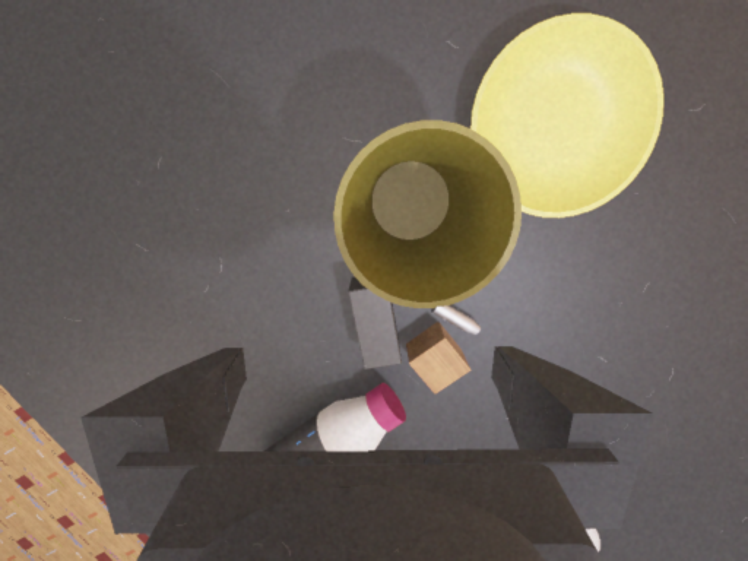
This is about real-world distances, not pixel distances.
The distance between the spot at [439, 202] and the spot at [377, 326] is 0.089 m.
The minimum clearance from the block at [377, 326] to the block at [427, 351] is 0.005 m.
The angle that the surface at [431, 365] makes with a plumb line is 90 degrees.
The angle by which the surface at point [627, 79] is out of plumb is 47 degrees.
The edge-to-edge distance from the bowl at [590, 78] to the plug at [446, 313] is 0.077 m.
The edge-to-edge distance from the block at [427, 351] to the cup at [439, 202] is 0.056 m.
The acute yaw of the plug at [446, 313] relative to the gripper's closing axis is 31 degrees.
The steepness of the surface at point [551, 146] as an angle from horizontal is 0 degrees.
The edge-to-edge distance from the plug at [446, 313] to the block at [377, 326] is 0.020 m.
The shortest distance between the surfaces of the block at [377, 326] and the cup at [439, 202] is 0.018 m.
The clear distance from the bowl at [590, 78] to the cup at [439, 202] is 0.013 m.
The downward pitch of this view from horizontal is 73 degrees.
